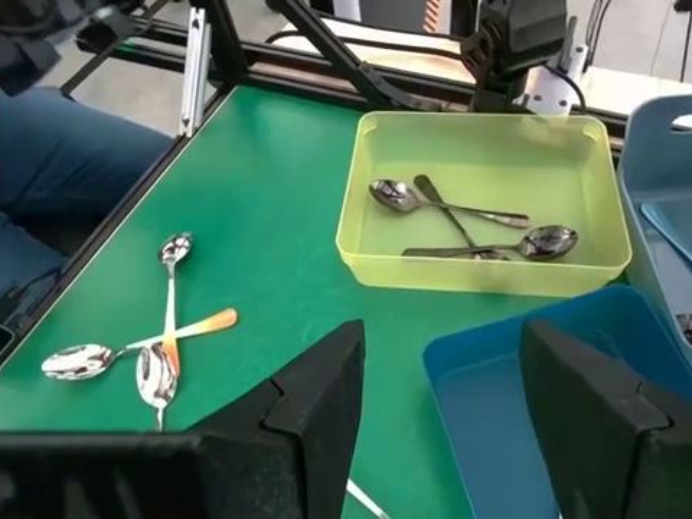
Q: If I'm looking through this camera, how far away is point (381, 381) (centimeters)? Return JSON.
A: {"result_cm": 41.5}
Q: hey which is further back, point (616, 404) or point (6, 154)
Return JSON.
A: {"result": "point (6, 154)"}
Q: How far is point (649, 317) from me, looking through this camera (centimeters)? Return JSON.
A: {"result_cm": 34.7}
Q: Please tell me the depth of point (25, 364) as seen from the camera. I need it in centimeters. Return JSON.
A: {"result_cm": 47.3}
